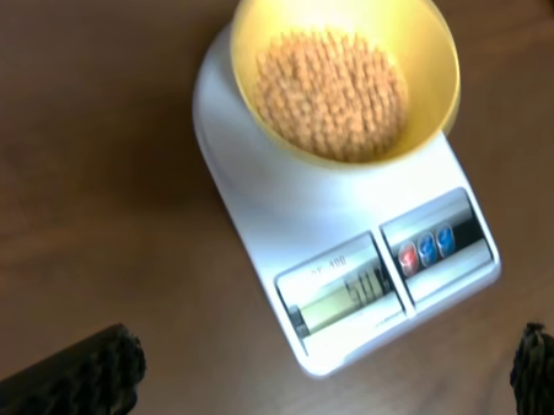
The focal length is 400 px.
The lateral and vertical move bringing the gripper in line with the bowl at column 396, row 17 is 37 millimetres to the right and 73 millimetres up.
The gripper's remaining advance to be level with the scale at column 369, row 240 is 146 millimetres.
To be in line with the scale at column 369, row 240, the fingertips should slide 23 millimetres to the right.
Depth-wise, along the approach, the bowl at column 396, row 17 lies in front of the fingers by 187 millimetres.
